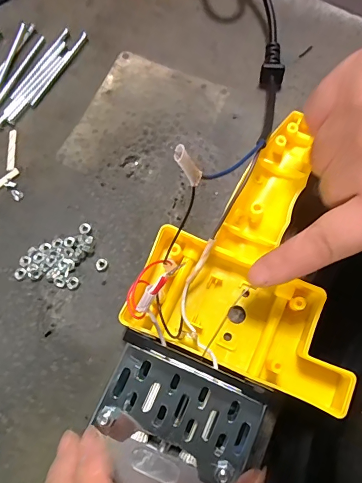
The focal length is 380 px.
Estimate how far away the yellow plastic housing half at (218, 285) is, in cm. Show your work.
Edge pixels: (295, 110), (295, 398)
Physical size ≈ 16.6 cm
Apparent size = 398 - 110 = 288 px
Distance from the camera = focal length · physical size / apparent size = 380 · 16.6 / 288 = 21.9 cm
